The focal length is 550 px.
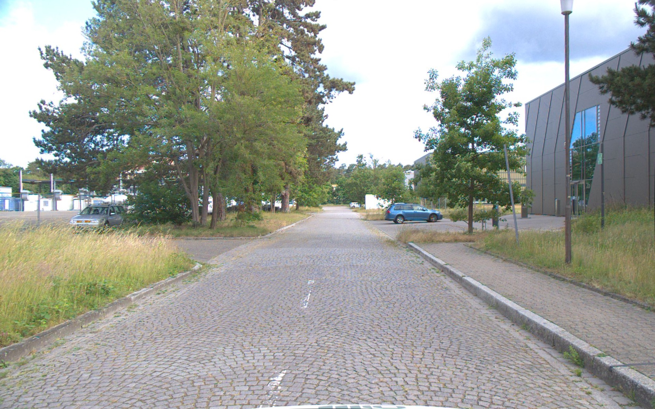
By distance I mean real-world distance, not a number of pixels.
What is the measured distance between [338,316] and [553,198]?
41854mm

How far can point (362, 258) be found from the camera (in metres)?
15.5

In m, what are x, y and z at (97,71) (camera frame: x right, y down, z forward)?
(-9.77, -5.13, 22.90)

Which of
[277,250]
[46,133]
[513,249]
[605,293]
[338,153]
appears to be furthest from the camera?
[338,153]

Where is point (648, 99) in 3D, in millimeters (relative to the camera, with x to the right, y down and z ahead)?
(8132, -2507, 14202)

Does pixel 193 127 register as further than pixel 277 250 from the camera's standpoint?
Yes

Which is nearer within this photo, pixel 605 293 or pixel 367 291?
pixel 605 293

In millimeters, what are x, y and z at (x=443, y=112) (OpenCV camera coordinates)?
(4755, -3617, 23662)

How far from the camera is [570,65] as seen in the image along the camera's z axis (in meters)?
10.9

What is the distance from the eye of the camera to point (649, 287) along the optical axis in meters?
8.18

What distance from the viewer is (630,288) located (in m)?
8.32

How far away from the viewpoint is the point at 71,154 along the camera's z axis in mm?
31218

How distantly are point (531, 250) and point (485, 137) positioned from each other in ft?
29.7

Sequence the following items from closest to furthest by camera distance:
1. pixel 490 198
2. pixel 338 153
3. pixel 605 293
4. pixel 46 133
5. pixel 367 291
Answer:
pixel 605 293, pixel 367 291, pixel 490 198, pixel 46 133, pixel 338 153

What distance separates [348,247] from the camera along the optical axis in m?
19.4

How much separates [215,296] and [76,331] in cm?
255

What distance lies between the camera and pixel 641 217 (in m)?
24.0

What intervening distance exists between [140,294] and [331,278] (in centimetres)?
370

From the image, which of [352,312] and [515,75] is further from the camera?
[515,75]

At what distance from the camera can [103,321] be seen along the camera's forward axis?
26.8 ft

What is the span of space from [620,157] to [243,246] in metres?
25.4

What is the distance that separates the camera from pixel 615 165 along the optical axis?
34958mm

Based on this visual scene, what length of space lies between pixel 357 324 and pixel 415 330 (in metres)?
0.72
